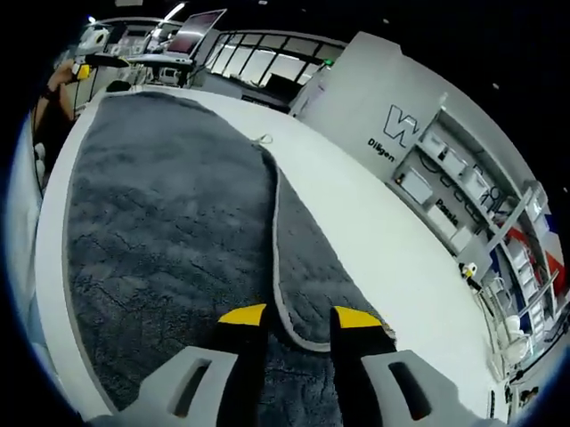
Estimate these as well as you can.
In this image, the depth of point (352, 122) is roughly 94.3 inches.
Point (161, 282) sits 3.7 inches from the camera.
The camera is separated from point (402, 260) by 13.1 inches.
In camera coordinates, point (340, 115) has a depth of 95.1 inches.
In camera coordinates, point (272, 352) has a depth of 3.9 inches.
